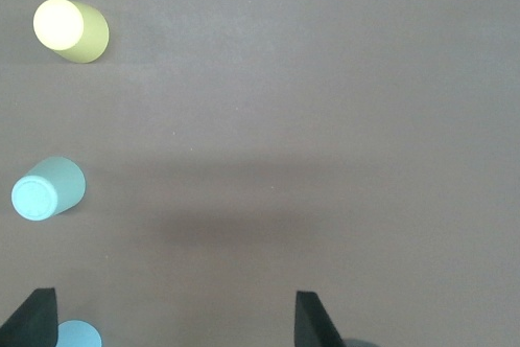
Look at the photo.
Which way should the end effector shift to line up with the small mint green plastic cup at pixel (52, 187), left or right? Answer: Left.
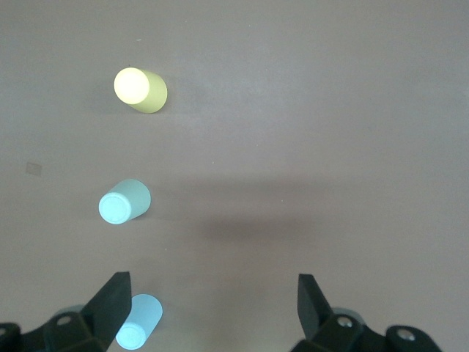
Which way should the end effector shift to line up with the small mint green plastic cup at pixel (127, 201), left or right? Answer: Left.
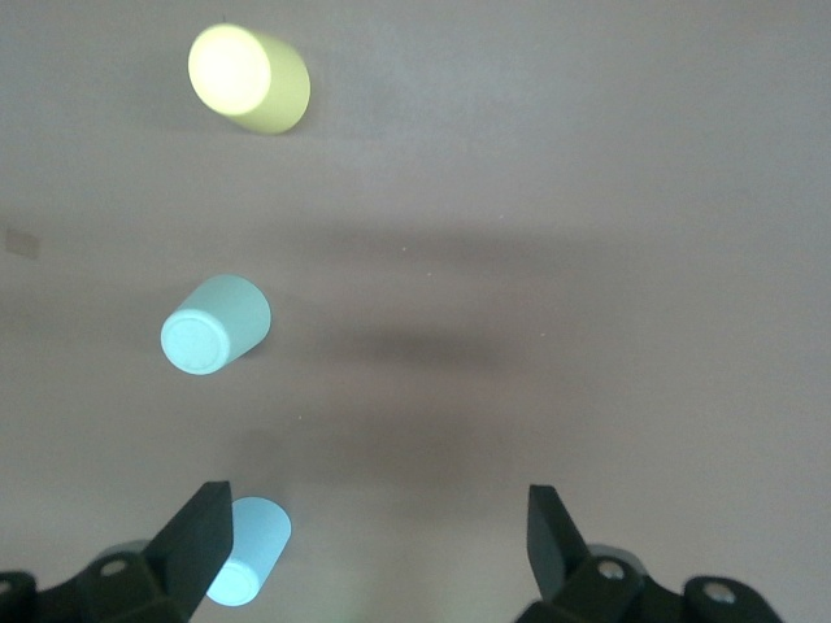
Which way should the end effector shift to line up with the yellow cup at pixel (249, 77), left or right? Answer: Left.
